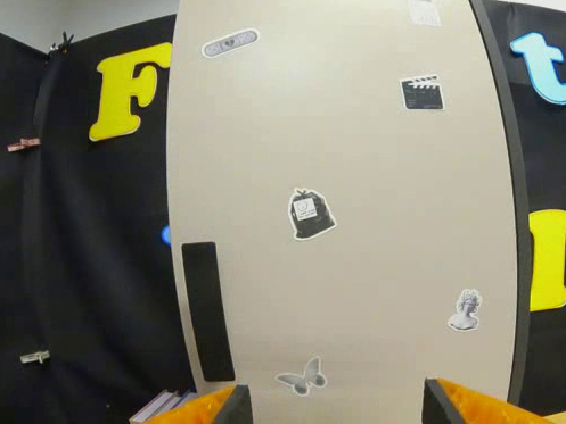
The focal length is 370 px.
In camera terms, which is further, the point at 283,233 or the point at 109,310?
the point at 109,310

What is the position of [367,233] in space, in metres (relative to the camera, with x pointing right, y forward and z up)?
(0.072, 0.314, -0.021)

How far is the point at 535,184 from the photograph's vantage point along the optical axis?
75.1 centimetres

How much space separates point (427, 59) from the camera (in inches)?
12.82

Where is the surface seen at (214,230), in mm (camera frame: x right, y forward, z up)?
(-58, 312, -17)

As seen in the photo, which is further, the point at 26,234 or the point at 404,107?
the point at 26,234

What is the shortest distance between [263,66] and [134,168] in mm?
634

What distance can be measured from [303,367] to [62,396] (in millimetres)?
878

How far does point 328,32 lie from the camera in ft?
1.06

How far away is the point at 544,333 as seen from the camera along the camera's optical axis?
737 millimetres

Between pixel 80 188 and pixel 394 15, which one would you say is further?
pixel 80 188

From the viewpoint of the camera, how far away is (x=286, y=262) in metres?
0.31

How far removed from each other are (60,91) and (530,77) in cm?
130.7

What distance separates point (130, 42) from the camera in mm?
899

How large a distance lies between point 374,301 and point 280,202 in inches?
5.03

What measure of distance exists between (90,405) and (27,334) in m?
0.27

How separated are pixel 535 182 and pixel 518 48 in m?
0.42

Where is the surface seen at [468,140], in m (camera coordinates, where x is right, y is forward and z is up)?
(0.175, 0.321, 0.082)

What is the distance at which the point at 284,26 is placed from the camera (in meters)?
0.32

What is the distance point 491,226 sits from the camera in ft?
1.03

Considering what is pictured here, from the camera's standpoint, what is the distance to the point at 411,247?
1.029ft
